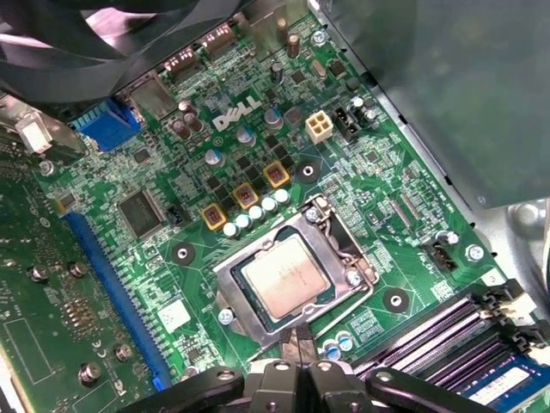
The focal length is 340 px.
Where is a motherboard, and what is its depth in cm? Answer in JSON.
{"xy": [268, 204], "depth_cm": 16.4}
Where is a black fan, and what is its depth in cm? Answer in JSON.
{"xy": [70, 52], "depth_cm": 11.4}
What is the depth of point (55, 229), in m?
0.15
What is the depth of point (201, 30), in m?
0.13
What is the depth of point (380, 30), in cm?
15.2
